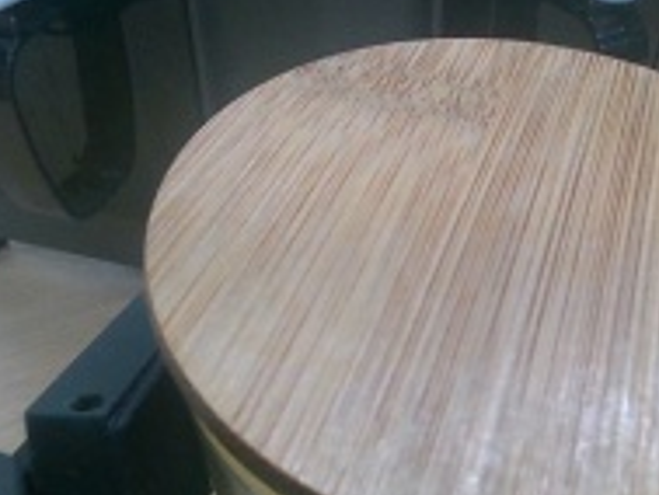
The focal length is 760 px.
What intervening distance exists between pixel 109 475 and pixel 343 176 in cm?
3.5

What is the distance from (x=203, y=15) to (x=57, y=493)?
4.65 inches

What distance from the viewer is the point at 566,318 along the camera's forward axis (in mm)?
61

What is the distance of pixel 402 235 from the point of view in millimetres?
69

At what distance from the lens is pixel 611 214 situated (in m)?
0.07

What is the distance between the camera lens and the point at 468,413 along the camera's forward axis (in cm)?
5.5

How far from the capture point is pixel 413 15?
0.17 m

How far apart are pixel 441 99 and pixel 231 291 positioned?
3.6 cm

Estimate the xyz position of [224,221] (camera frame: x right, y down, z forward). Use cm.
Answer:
(-0.9, -0.2, 7.1)

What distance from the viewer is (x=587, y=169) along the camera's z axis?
0.08m

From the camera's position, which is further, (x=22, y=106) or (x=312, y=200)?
(x=22, y=106)

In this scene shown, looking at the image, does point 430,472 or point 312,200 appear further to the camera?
point 312,200

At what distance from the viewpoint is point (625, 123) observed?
8.2 centimetres

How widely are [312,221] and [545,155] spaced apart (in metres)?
0.03

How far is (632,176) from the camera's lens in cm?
7.5

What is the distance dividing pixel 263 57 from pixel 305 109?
89 millimetres

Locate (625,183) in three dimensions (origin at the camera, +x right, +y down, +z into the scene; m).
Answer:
(0.030, -0.007, 0.074)

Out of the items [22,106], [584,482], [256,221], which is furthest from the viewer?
[22,106]

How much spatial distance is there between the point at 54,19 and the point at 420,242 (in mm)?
129

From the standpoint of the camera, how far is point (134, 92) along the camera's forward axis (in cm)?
18.5

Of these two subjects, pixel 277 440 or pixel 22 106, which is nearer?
pixel 277 440

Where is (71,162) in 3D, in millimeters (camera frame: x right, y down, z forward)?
(-59, -20, 183)

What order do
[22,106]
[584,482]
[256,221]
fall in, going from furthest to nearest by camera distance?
[22,106]
[256,221]
[584,482]
